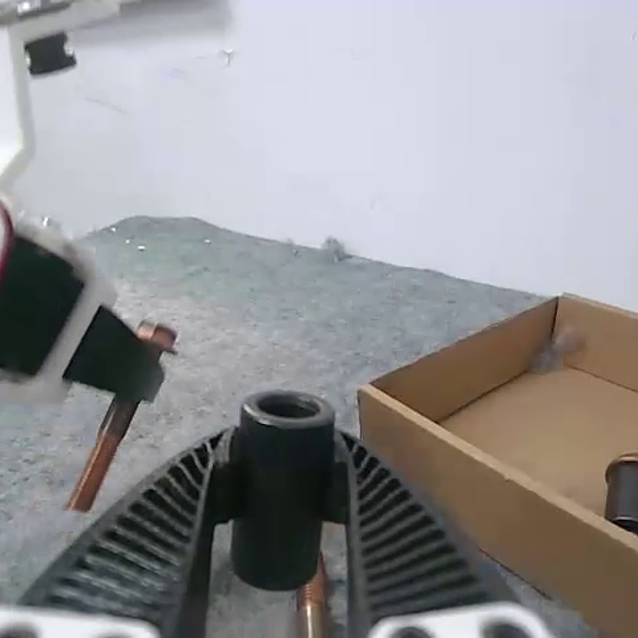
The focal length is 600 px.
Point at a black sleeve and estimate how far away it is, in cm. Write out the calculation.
Location: (283, 496)
Endpoints: (283, 591), (292, 390)
Size in pixels = √((292 − 283)² + (591 − 390)²) = 201 px
True size ≈ 4.1 cm
Depth = focal length × true size / size in pixels = 600 × 4.1 / 201 = 12.2 cm
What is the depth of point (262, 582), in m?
0.123
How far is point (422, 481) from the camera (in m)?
0.235
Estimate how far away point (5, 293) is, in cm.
14.6
